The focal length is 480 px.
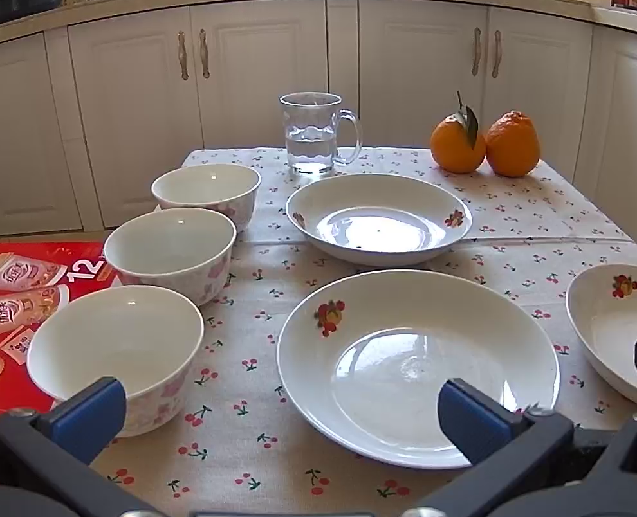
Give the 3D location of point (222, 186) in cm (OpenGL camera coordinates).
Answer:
(-10.2, 7.8, -50.5)

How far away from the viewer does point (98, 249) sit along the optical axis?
0.51 m

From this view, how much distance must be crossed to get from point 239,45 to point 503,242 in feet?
3.34

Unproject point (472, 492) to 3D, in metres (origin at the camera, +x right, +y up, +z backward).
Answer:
(0.025, -0.037, -0.068)

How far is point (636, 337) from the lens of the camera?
0.33 metres

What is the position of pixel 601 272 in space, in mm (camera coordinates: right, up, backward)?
(249, -11, -370)

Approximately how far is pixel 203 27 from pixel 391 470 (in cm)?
124.7

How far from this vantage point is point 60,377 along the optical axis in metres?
0.26

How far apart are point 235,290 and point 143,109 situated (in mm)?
1089

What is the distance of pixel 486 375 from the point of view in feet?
1.00

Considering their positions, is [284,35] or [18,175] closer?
[284,35]

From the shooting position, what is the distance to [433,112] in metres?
1.34

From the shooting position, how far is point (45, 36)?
112.9cm

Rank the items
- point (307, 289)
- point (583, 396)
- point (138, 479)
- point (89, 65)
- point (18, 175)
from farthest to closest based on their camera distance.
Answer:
point (18, 175)
point (89, 65)
point (307, 289)
point (583, 396)
point (138, 479)

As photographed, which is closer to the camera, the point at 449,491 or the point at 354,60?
the point at 449,491

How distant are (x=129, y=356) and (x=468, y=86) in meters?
1.29

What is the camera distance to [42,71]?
118.4cm

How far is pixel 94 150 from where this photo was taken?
1.34 m

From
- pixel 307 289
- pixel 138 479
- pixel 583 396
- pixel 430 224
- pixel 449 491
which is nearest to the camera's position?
pixel 449 491

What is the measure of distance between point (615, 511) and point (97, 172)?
1541mm

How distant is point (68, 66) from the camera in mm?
1189

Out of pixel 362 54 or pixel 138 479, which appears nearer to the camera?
pixel 138 479

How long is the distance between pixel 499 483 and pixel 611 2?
70.16 inches
